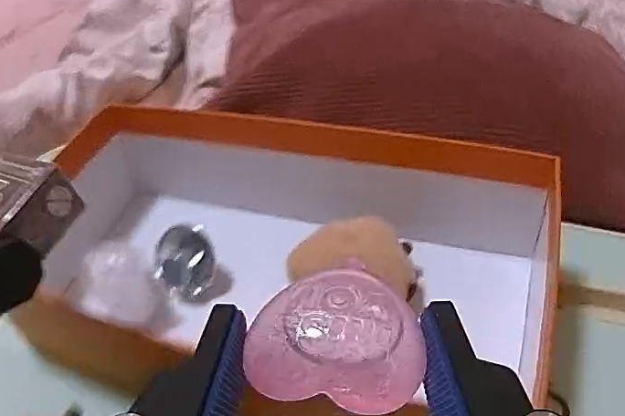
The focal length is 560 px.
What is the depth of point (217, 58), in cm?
55.0
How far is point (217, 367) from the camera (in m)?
0.093
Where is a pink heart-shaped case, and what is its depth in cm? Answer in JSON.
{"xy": [333, 344], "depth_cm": 11.2}
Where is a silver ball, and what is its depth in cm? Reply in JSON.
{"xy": [187, 257], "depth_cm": 26.2}
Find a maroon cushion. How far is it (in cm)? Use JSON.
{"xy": [425, 55], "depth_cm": 31.6}
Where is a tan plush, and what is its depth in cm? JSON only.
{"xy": [347, 248], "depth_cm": 25.3}
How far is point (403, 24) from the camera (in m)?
0.335
